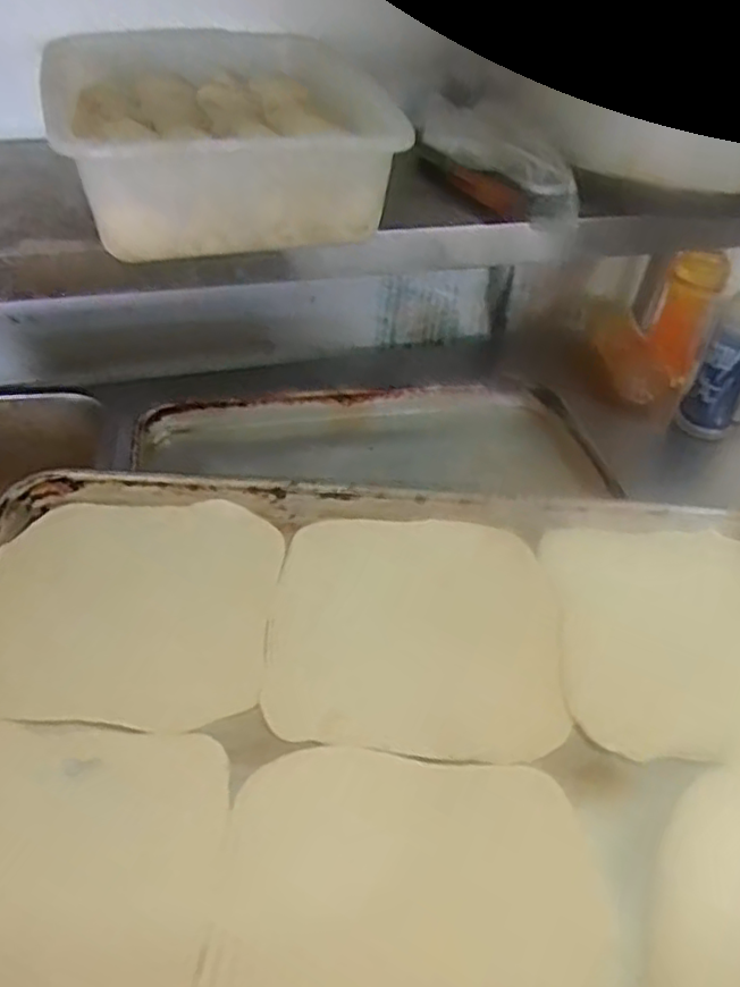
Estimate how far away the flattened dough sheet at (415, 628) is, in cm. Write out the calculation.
Edge pixels: (265, 653), (559, 653)
Actual span ≈ 19.7 cm
Apparent span = 559 − 265 = 294 px
Focal length ≈ 730 px
Distance from the camera = focal length × actual span / apparent span = 730 × 19.7 / 294 = 48.9 cm
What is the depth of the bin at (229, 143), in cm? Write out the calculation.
Edge pixels: (58, 152), (410, 122)
Actual span ≈ 31.8 cm
Apparent span = √((410 − 58)² + (152 − 122)²) = 353 px
Distance from the camera = focal length × actual span / apparent span = 730 × 31.8 / 353 = 65.8 cm
